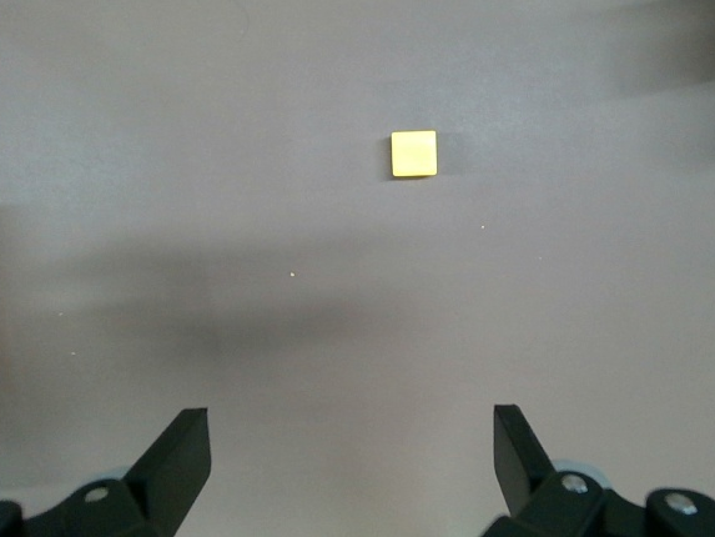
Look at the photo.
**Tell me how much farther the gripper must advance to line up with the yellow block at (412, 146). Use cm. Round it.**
40cm

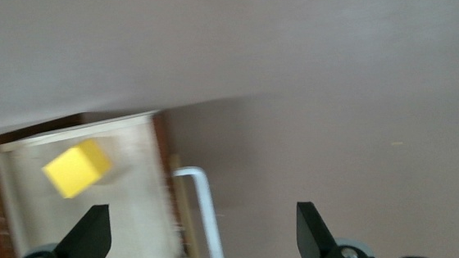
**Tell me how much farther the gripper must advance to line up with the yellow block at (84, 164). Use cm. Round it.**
21cm

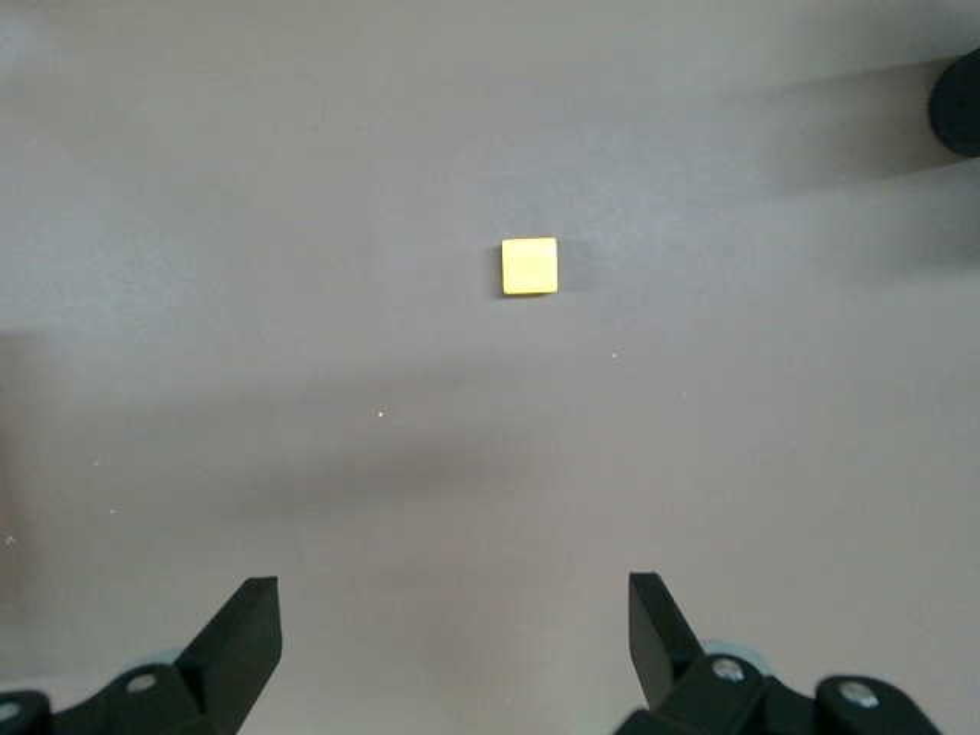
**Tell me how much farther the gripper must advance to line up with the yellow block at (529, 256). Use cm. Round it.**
40cm

